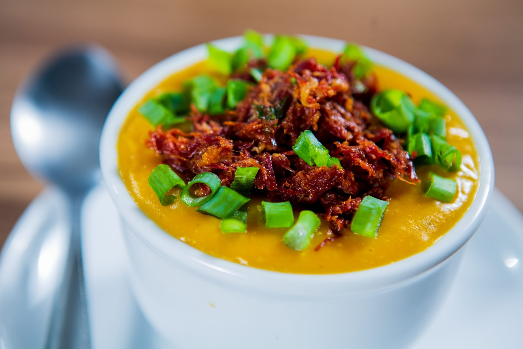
Compare the bowl rim with the shredded dried beef and say which is bigger.
Answer: The bowl rim.
Can you tell whether the spoon bowl at <65, 116> is broader than 60 millimetres? (yes/no)
Answer: No.
Depth-wise, which is further back, the spoon bowl at <65, 116> or the bowl rim?
Answer: The spoon bowl.
Say how far the spoon bowl at <65, 116> is from the bowl rim at <269, 276>. (in mm) A rough figure will do.
Answer: Roughly 110 millimetres.
From the camera, how far is the shredded dried beef? (in mm) A rough figure will do.
Answer: Roughly 147 millimetres.
